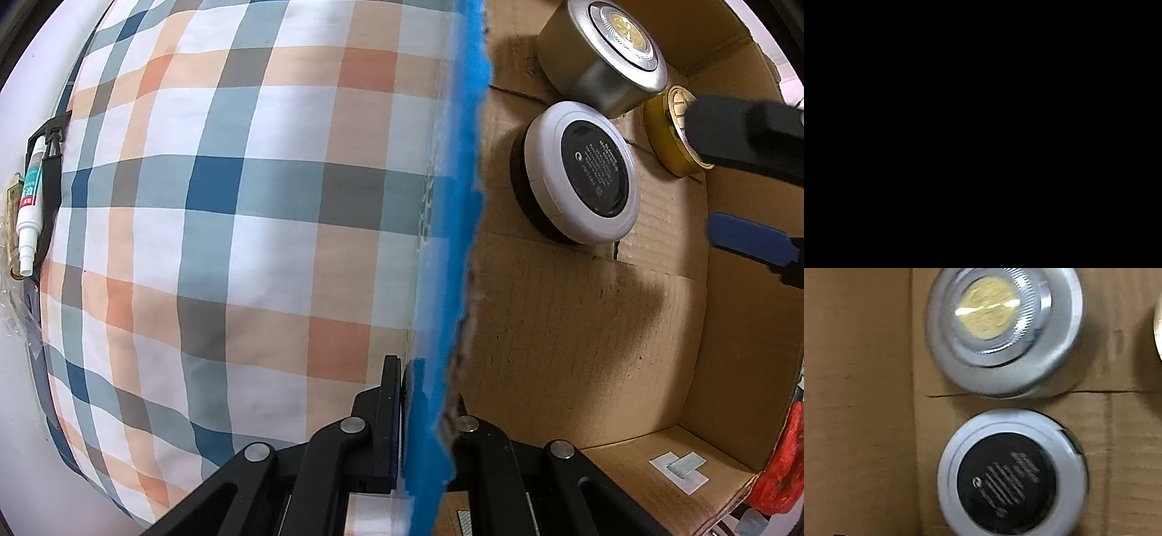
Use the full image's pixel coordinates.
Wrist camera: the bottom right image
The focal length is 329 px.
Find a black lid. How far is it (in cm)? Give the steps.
Location: (1011, 483)
Opposite edges: (1006, 432), (1006, 535)
Span in pixels = 535 - 432 = 103 px
Physical span ~ 5.2 cm
Distance = focal length * physical span / span in pixels = 329 * 5.2 / 103 = 16.6 cm
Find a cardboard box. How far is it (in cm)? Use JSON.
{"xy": [836, 384], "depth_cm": 16.4}
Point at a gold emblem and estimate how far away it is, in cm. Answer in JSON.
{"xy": [1003, 316], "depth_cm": 11.7}
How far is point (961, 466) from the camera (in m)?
0.172
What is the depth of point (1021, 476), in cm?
15.8
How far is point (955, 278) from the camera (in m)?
0.127
